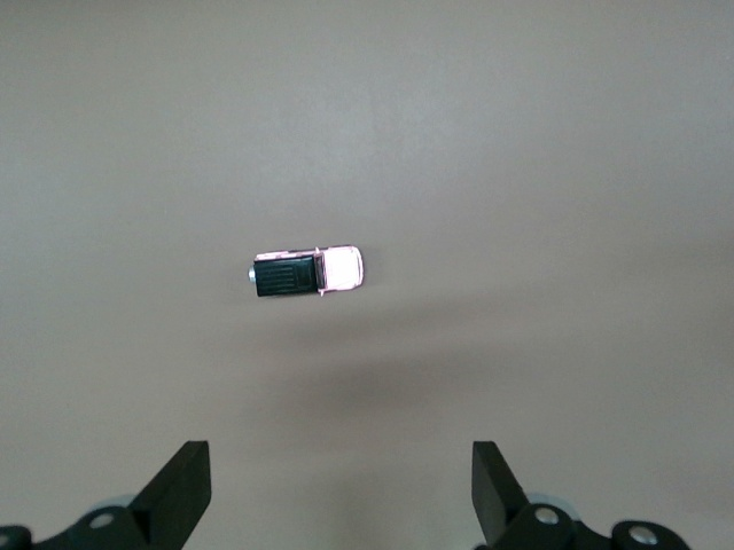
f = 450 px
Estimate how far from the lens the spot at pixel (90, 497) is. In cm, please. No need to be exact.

61

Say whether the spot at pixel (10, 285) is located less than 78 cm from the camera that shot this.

Yes.

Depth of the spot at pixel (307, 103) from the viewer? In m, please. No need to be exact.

0.52

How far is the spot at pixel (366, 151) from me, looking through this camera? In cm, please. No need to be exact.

53

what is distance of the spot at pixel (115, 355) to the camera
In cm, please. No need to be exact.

57

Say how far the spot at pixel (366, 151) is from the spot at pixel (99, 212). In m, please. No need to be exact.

0.34

